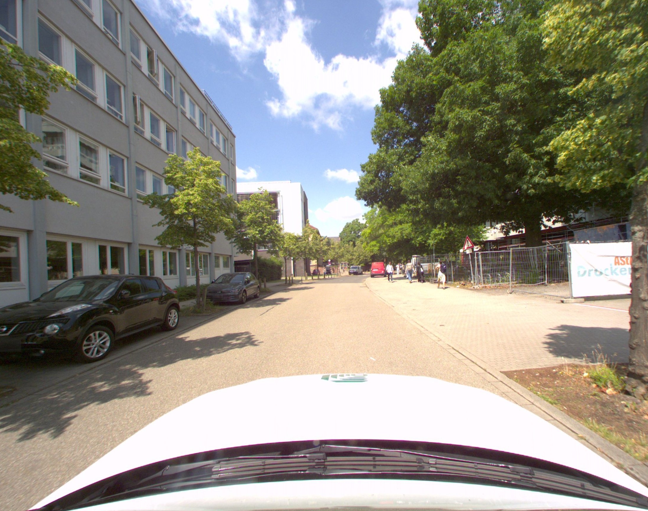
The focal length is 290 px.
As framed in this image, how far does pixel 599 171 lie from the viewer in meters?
2.86

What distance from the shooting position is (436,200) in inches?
654

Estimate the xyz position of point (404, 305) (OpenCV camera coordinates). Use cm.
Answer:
(297, 183, 1021)

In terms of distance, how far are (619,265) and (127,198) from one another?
68.0 ft

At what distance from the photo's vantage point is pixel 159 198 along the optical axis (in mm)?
10606

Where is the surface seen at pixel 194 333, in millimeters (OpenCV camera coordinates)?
(-3338, 2015, 7580)

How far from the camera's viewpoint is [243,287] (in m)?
13.7

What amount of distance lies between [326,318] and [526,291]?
10217 mm

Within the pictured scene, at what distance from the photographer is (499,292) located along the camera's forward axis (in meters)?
13.0

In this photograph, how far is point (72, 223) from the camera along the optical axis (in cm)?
1182

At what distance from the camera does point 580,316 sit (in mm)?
6622

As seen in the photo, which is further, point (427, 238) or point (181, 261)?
point (427, 238)

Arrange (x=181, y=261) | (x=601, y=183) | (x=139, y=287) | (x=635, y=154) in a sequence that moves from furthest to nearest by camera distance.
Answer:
(x=181, y=261) → (x=139, y=287) → (x=601, y=183) → (x=635, y=154)

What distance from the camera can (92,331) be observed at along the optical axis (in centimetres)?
538

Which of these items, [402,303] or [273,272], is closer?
[402,303]

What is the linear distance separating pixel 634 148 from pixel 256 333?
683 centimetres

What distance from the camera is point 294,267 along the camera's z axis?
54062mm

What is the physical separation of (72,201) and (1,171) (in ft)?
3.26

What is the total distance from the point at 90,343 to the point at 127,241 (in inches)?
430

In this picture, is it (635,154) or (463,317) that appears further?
(463,317)

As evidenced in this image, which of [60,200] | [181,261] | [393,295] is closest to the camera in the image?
[60,200]

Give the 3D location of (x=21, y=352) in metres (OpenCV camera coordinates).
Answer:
(-4.85, 1.56, 4.87)

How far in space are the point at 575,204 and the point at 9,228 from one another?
25.4 m
